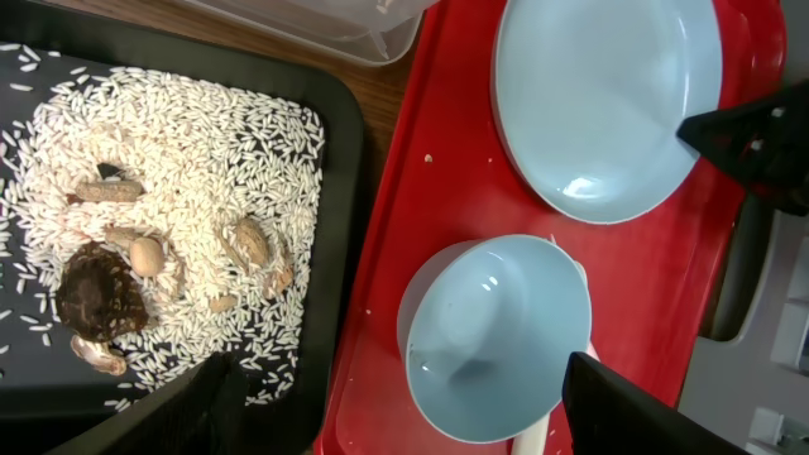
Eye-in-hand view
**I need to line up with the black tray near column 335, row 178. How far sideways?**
3.4 centimeters left

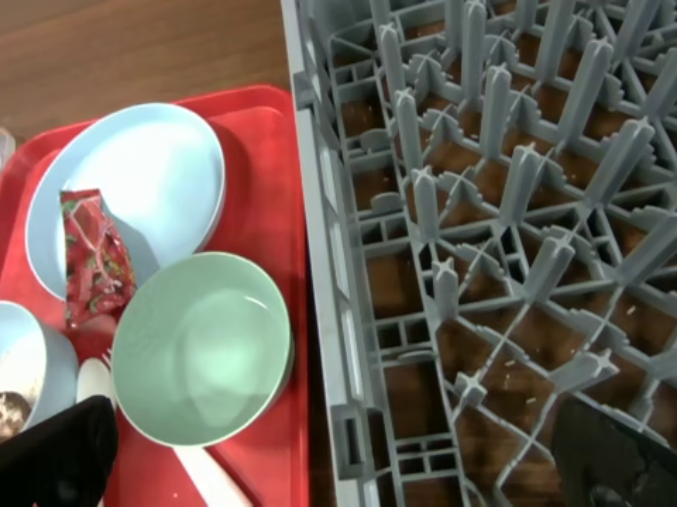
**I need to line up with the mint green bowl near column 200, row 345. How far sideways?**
9.6 centimeters left

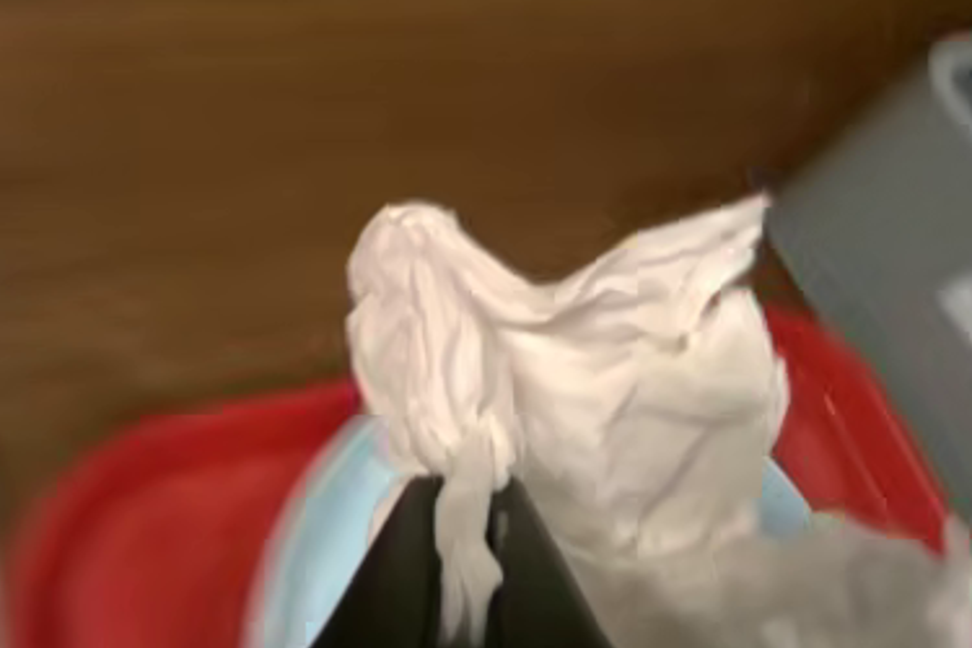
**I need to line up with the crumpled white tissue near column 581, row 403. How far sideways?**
1.8 centimeters right

